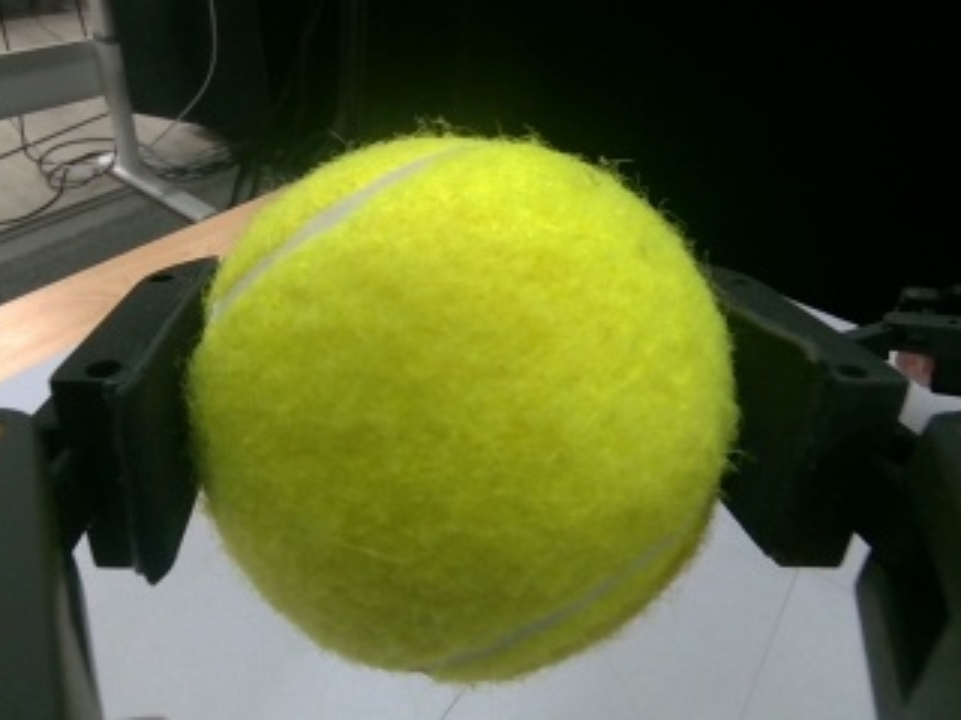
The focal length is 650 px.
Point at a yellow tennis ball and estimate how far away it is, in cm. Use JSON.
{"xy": [460, 406], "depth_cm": 7.0}
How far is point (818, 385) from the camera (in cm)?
7.8
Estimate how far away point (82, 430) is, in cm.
7.7
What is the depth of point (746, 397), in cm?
9.2
